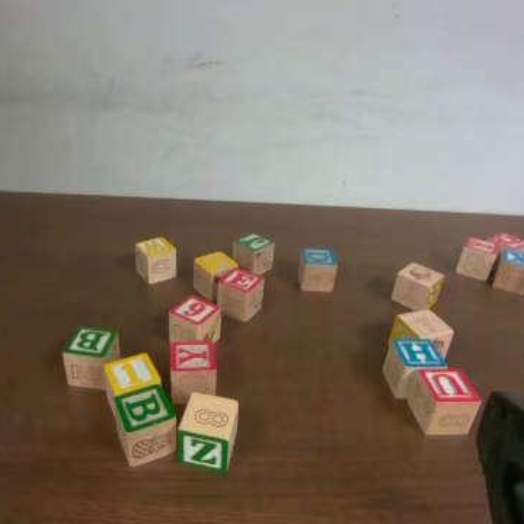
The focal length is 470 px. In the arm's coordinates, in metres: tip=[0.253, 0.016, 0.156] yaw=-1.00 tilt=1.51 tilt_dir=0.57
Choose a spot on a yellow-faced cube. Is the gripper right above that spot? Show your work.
Yellow-faced cube: at (156, 253)
Where the gripper would land: below the image
Offset right in the image: about -0.051 m
Offset up in the image: about 0.318 m
Image right, in the arm's axes = (cos(yaw), sin(yaw)) = (cos(-1.00), sin(-1.00)) = (0.540, -0.841)
Image up, in the arm's axes = (-sin(yaw), cos(yaw)) = (0.841, 0.540)
Move = offset right * image right + offset up * image up = -0.051 * (0.540, -0.841) + 0.318 * (0.841, 0.540) = (0.240, 0.215) m
Goal = tip + move = (0.253, 0.016) + (0.240, 0.215) = (0.493, 0.231) m
Length of the move = sqrt(0.240^2 + 0.215^2) = 0.322 m
Lined up (within 0.02 m)? 0.322 >= 0.02, so no
